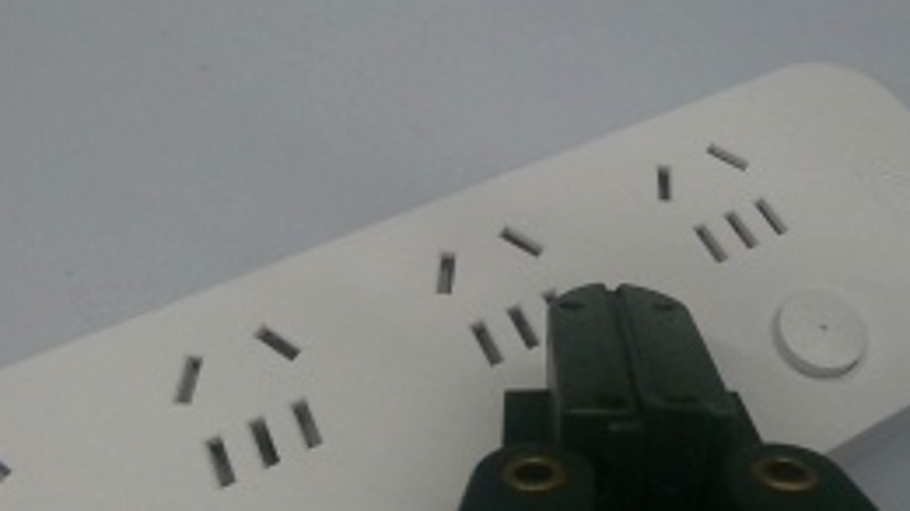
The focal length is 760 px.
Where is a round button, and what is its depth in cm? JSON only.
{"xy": [820, 327], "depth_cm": 12.0}
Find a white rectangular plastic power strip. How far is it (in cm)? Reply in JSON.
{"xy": [236, 446], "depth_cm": 10.8}
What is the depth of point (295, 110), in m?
0.177
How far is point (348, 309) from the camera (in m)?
0.119
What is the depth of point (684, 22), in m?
0.197
